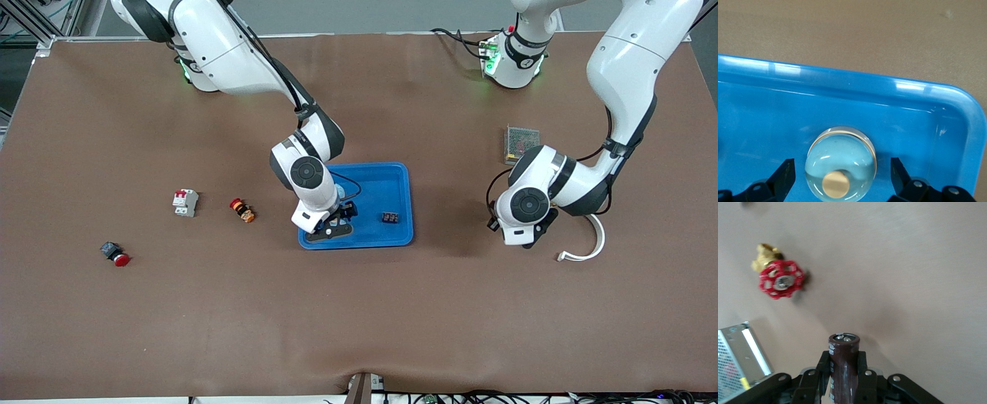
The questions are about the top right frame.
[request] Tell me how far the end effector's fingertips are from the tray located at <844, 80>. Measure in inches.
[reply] From the fingertips, the distance to the tray located at <844, 80> comes to 3.5 in.
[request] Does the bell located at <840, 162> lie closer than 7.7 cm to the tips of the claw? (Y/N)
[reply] Y.
